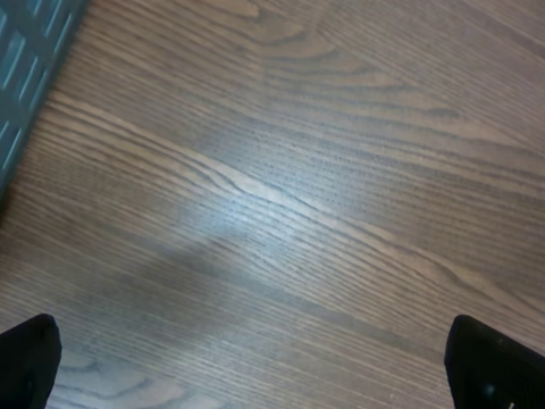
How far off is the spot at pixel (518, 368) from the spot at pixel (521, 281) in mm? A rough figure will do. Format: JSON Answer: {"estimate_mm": 316}
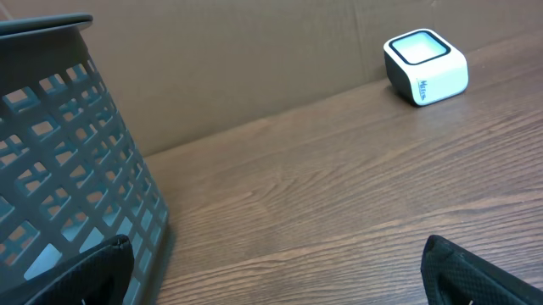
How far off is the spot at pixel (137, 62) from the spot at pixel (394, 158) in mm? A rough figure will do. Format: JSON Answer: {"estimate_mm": 539}
